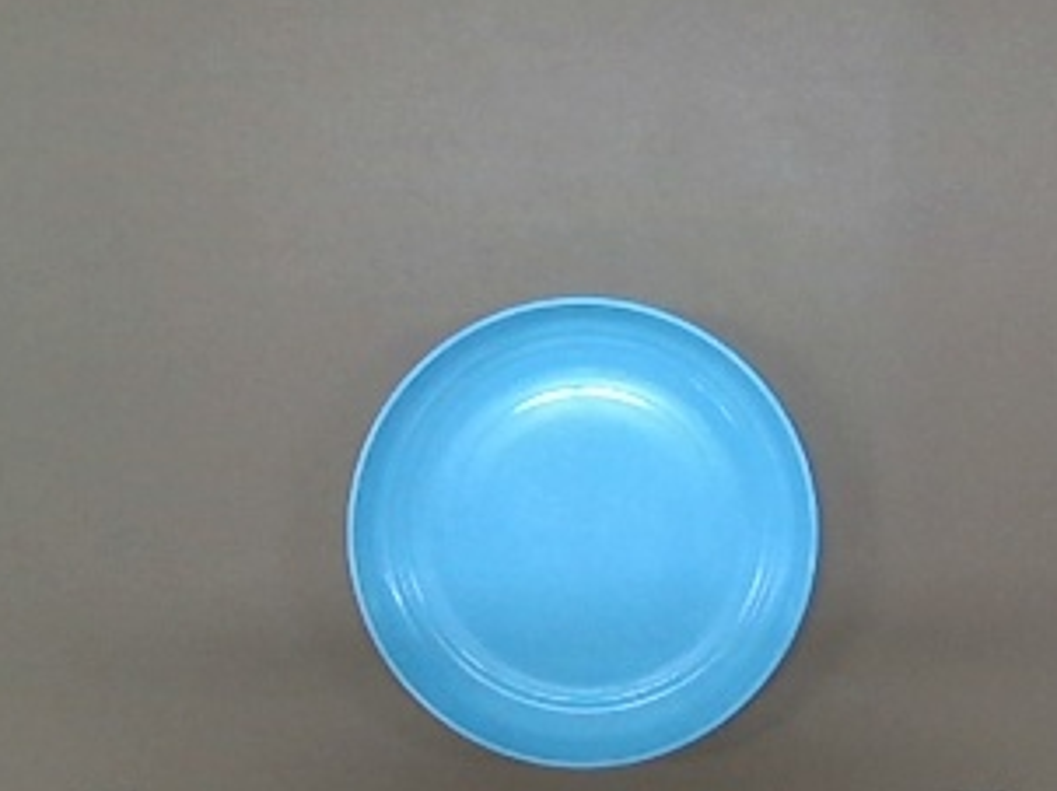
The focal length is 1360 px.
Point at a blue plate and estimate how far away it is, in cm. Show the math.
Pixel: (582, 523)
Endpoints: (348, 532), (817, 532)
Apparent size = 817 - 348 = 469 px
True size ≈ 19.8 cm
Distance from the camera = focal length × true size / apparent size = 1360 × 19.8 / 469 = 57.4 cm
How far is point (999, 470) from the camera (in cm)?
59.2
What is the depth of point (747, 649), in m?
0.58
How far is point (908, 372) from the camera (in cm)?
59.3
